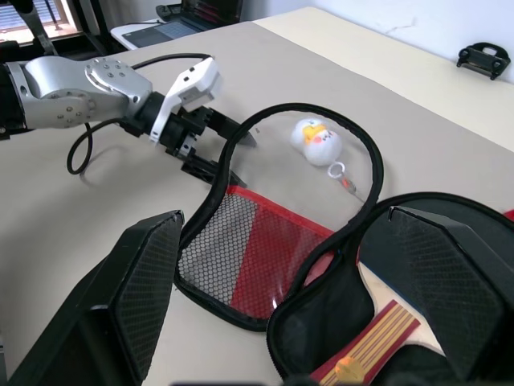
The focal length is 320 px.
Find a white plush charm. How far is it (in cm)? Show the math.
Position in the image: (320, 144)
Edges: (298, 123), (335, 160)
Span in pixels = sqrt((335 - 298)^2 + (160 - 123)^2) = 52 px
Physical span ≈ 7.0 cm
Distance from the camera = focal length * physical span / span in pixels = 320 * 7.0 / 52 = 43.1 cm
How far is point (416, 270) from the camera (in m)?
0.091
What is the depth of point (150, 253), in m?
0.077
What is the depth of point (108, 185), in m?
0.371
